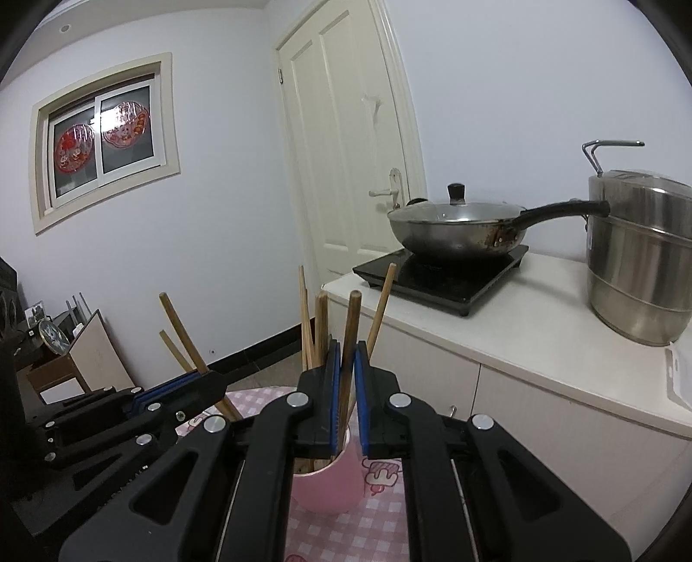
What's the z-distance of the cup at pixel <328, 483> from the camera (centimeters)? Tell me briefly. From where the picture was taken, the cup at pixel <328, 483> is about 17.2cm away.
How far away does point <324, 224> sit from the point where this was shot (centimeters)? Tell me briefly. The camera is separated from point <324, 224> by 146.8cm.
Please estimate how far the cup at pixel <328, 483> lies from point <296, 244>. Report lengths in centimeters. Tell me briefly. A string stretched from the cup at pixel <328, 483> to point <296, 244> would measure 161.4cm.
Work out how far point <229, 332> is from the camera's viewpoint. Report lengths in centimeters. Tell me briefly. Looking through the camera, point <229, 332> is about 156.1cm away.
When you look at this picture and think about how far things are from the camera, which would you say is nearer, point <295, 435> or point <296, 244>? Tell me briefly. Between point <295, 435> and point <296, 244>, the lens is nearest to point <295, 435>.
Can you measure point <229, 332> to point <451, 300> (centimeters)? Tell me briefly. The straight-line distance between point <229, 332> and point <451, 300> is 149.8cm.
